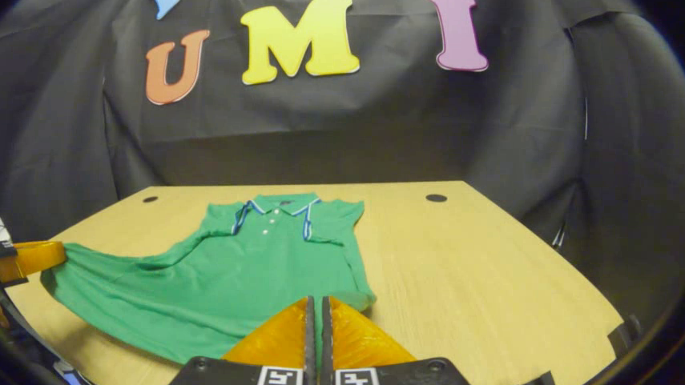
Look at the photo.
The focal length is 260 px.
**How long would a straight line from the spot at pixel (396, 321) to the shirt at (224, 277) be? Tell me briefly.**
Straight line: 25.5 cm.

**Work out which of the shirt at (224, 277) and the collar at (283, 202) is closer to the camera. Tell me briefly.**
The shirt is in front.

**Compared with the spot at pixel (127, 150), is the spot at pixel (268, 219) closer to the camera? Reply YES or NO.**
YES.

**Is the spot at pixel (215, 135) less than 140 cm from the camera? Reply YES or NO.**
YES.

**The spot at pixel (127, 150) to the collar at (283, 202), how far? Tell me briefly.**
Best guess: 76.9 cm.

